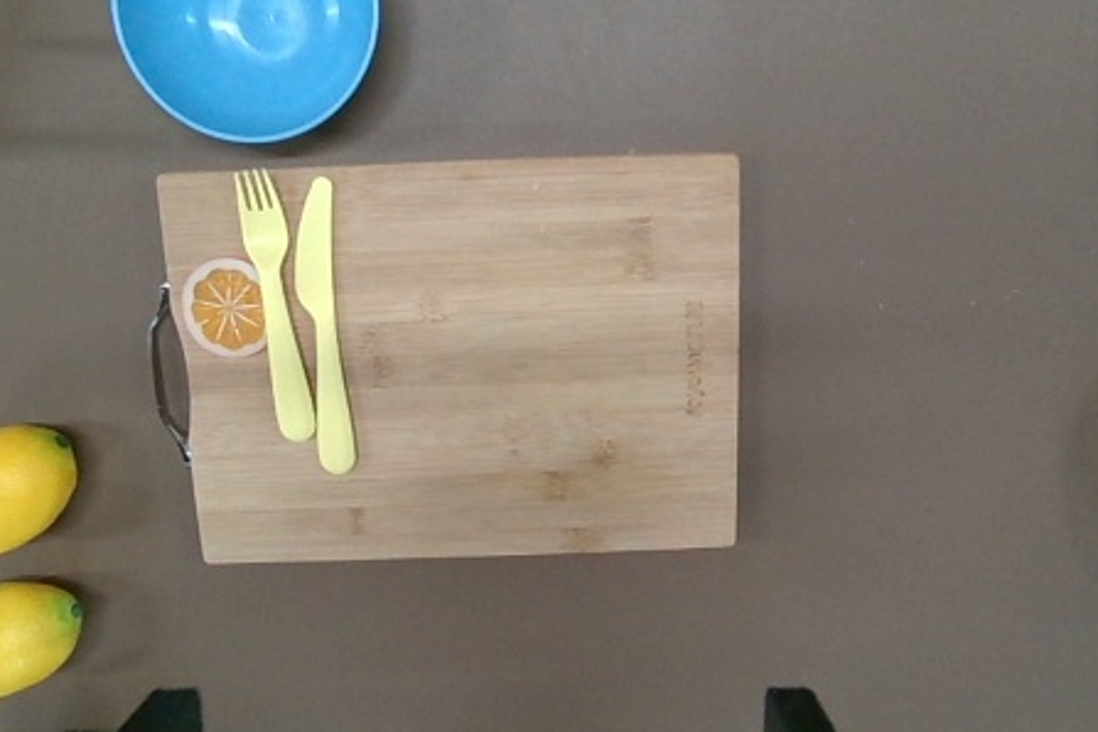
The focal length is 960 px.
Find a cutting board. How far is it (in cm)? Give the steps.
Position in the image: (541, 308)
Endpoints: (186, 366), (739, 350)
Size in pixels = sqrt((739 - 186)**2 + (366 - 350)**2) = 553 px
Real size ~ 32.3 cm
Distance = focal length * real size / size in pixels = 960 * 32.3 / 553 = 56.1 cm
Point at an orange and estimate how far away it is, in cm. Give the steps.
Position in the image: (224, 308)
Endpoints: (223, 259), (223, 354)
Size in pixels = 354 - 259 = 95 px
Real size ~ 5.5 cm
Distance = focal length * real size / size in pixels = 960 * 5.5 / 95 = 55.6 cm
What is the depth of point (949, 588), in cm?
60.7
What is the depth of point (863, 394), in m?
0.578
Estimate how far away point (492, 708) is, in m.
0.620
